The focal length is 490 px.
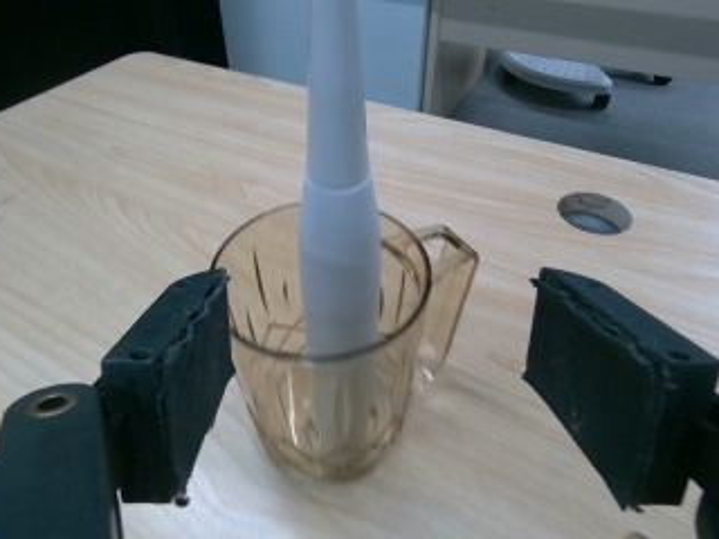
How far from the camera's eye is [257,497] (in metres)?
0.210

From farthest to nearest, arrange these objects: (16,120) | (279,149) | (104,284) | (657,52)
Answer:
1. (657,52)
2. (16,120)
3. (279,149)
4. (104,284)

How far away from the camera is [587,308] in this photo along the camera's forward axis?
8.6cm

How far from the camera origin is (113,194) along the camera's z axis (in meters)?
0.373

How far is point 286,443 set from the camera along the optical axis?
0.645 ft

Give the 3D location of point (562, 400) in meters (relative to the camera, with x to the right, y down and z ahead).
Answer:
(0.037, 0.024, 0.092)

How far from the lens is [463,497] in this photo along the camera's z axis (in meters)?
0.211

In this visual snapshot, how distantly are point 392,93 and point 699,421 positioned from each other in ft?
4.861

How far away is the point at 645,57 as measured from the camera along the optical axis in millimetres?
1138

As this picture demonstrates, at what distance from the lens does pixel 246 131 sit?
44.2 cm

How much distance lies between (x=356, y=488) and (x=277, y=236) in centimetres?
11.5

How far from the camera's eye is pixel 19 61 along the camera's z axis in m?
1.151

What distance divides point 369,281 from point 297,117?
1.133ft

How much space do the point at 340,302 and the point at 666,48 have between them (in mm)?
1279

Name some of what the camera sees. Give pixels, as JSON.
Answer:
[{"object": "fragile glass mug", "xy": [335, 371]}]

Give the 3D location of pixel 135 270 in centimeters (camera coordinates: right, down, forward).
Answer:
(-14.6, 0.1, 31.3)

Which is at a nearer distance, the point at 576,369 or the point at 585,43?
the point at 576,369

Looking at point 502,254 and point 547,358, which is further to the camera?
point 502,254
